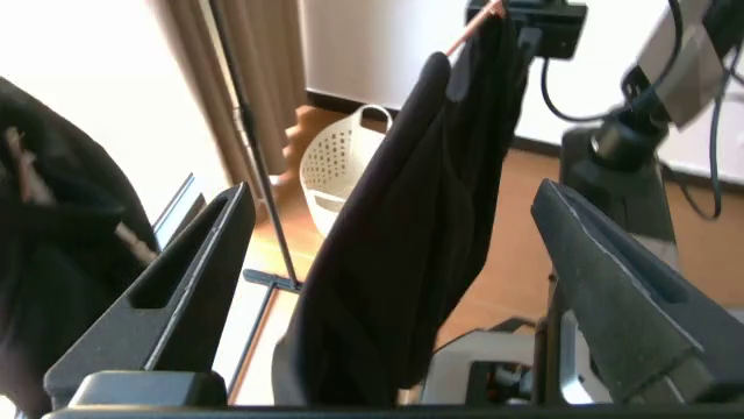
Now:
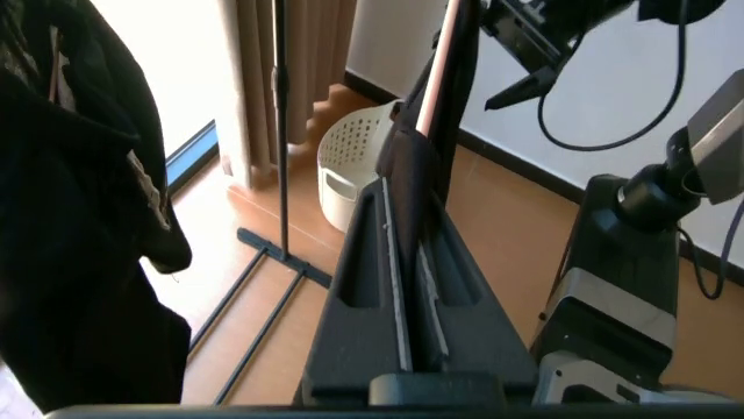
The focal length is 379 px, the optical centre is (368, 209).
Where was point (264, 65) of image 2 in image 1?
[227, 107]
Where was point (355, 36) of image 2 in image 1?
[307, 56]
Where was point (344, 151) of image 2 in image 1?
[326, 169]
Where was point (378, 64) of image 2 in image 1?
[336, 77]
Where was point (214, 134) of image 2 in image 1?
[195, 185]
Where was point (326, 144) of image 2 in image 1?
[306, 167]
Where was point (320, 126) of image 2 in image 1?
[297, 151]
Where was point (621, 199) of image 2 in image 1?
[596, 147]
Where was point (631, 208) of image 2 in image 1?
[607, 153]
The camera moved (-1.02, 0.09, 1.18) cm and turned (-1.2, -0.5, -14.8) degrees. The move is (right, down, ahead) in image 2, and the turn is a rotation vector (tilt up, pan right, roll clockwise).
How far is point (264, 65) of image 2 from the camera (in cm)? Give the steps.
In image 1: (227, 107)
Lens distortion: small
Without the rotation = (227, 107) rotated by (1.2, 0.5, 14.8) degrees = (262, 66)
Shift in x = 262 − 264 = -2 px, too small to triangulate
Depth ≈ 112.6 cm
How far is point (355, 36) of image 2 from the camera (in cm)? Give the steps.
In image 1: (307, 56)
Lens distortion: small
Without the rotation = (307, 56) rotated by (1.2, 0.5, 14.8) degrees = (352, 37)
Shift in x = 352 − 355 = -3 px, too small to triangulate
Depth ≈ 172.2 cm
